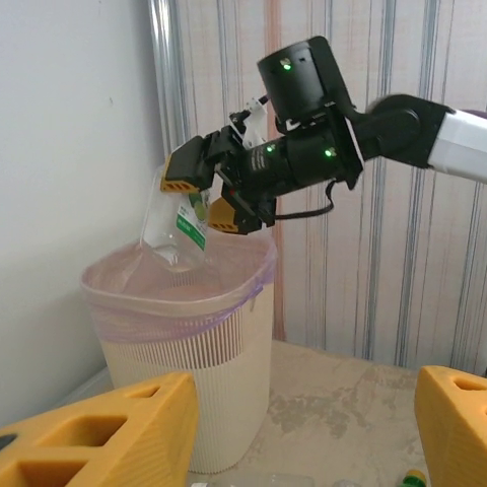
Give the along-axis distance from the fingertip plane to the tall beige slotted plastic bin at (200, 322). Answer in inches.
About 12.2 in.
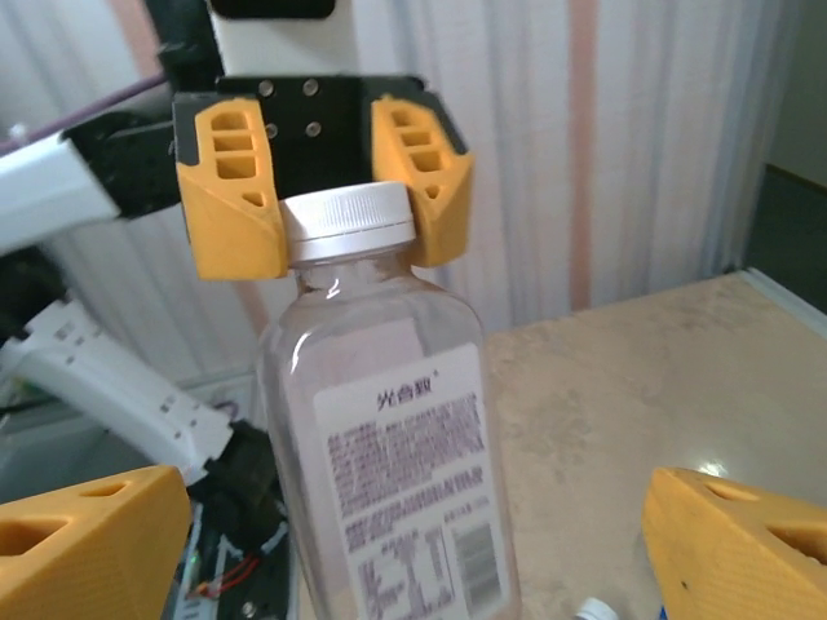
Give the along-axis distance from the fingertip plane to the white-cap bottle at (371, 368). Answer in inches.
About 1.9 in.
